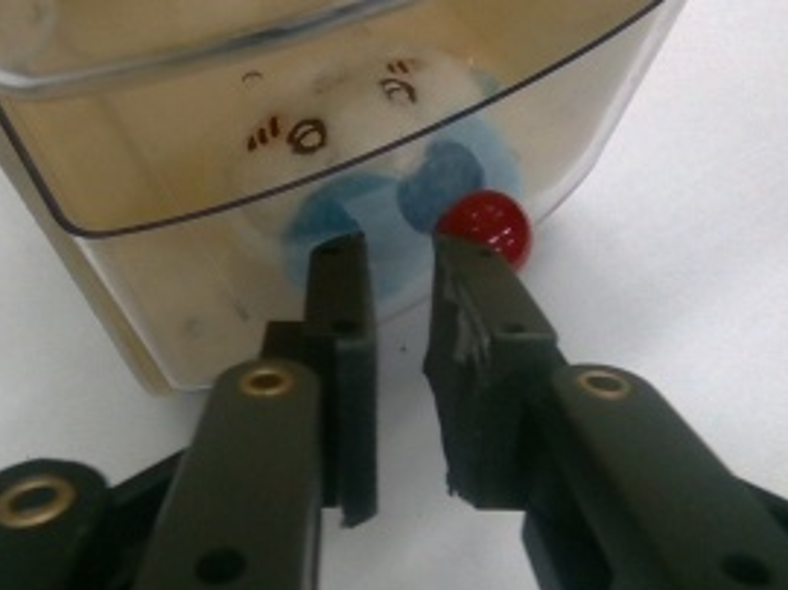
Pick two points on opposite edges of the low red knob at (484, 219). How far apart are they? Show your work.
Actual size: about 1.3 cm
Opposite edges: (453, 204), (529, 241)
Size in pixels = sqrt((529 - 453)^2 + (241 - 204)^2) = 85 px
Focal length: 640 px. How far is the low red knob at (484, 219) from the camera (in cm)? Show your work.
Depth = focal length * actual size / size in pixels = 640 * 1.3 / 85 = 9.8 cm
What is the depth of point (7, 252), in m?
0.173
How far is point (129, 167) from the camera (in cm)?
16.2
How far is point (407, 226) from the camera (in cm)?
11.8
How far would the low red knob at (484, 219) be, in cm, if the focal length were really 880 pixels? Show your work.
Depth = focal length * actual size / size in pixels = 880 * 1.3 / 85 = 13.5 cm
